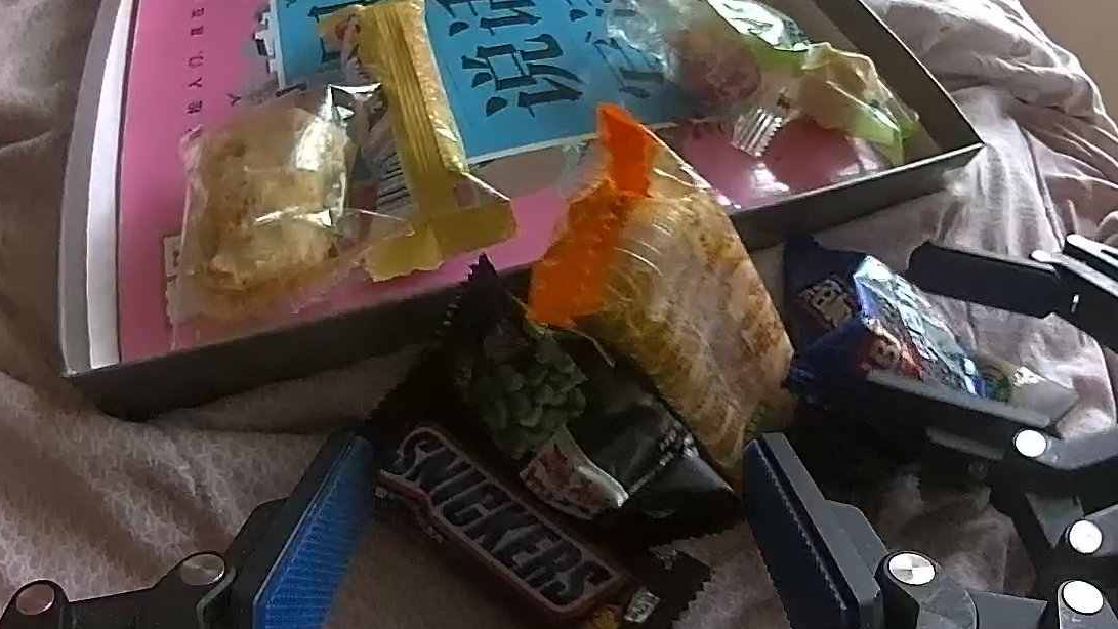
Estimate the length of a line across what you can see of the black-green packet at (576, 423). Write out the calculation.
Actual size ≈ 6.9 cm
Opposite edges: (444, 327), (720, 529)
Apparent size = sqrt((720 - 444)^2 + (529 - 327)^2) = 342 px
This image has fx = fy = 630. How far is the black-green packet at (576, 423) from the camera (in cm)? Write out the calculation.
Distance = focal length * actual size / apparent size = 630 * 6.9 / 342 = 12.7 cm
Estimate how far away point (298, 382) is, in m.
0.14
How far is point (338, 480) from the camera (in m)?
0.10
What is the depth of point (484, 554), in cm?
12.5
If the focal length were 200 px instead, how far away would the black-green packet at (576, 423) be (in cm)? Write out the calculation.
Distance = focal length * actual size / apparent size = 200 * 6.9 / 342 = 4.0 cm
